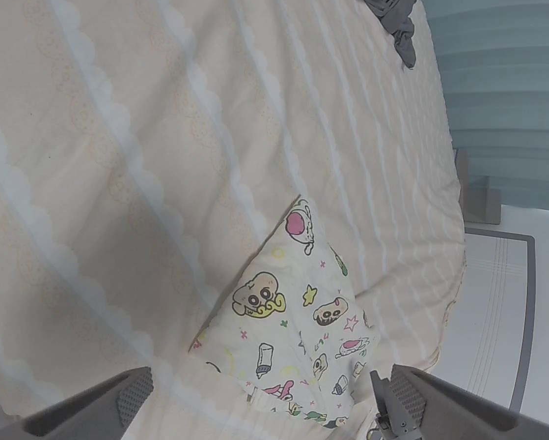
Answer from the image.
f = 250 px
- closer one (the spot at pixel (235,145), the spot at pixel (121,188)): spot at pixel (121,188)
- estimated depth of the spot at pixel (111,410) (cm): 6
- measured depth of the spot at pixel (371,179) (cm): 42
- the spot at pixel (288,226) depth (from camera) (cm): 25
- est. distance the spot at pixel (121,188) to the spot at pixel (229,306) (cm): 13
